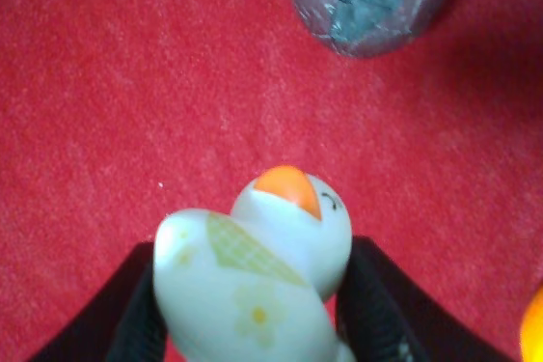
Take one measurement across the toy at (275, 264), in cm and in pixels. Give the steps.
True size ≈ 3.5 cm
Edges: (153, 267), (346, 263)
Size in the image = sqrt((346 - 153)^2 + (267 - 263)^2) = 193 px
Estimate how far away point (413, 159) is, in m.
0.27
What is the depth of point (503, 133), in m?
0.26
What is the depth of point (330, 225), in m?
0.11
